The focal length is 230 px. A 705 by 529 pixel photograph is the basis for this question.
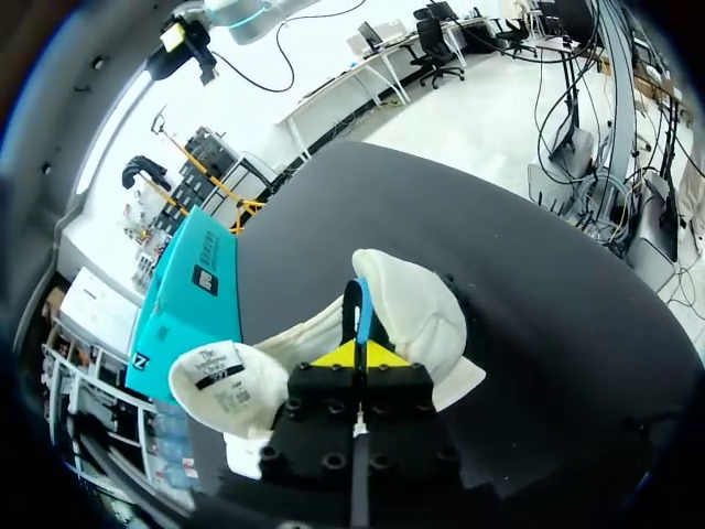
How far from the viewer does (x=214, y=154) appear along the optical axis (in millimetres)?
2000

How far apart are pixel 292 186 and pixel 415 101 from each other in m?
2.589

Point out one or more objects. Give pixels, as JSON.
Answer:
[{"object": "blue insole", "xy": [366, 313]}]

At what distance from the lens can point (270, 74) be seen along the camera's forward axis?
6.574 ft

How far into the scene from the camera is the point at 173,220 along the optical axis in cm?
211.4

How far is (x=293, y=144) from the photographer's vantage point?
8.828ft

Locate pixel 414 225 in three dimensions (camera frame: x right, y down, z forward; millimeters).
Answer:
(67, -40, 264)

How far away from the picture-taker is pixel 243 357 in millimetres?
113

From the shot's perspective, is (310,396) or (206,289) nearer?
(310,396)

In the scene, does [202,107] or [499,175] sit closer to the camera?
[499,175]

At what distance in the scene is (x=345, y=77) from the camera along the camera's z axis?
203.1 centimetres

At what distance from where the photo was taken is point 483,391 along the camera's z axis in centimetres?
13.6

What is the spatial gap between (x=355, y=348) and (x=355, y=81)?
3390mm

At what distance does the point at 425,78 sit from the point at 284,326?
11.576 feet

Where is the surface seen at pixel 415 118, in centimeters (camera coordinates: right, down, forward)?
(61.1, -147.5, 205.0)

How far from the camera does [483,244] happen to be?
0.664 feet

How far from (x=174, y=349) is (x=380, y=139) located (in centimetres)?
241.1

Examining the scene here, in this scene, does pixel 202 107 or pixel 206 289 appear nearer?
pixel 206 289
